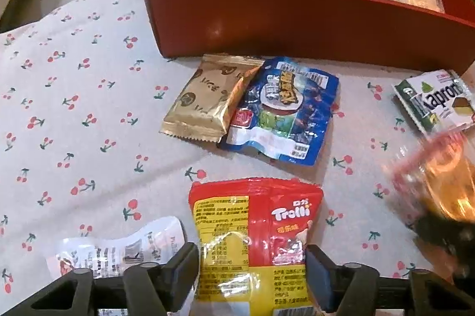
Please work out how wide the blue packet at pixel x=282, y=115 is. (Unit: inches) 2.3 in
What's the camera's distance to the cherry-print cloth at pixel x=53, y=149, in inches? 7.7 in
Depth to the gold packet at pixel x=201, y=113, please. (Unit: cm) 19.7 cm
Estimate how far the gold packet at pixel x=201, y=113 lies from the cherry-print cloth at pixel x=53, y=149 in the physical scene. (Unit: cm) 11.7 cm
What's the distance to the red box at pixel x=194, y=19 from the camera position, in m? 0.198 m
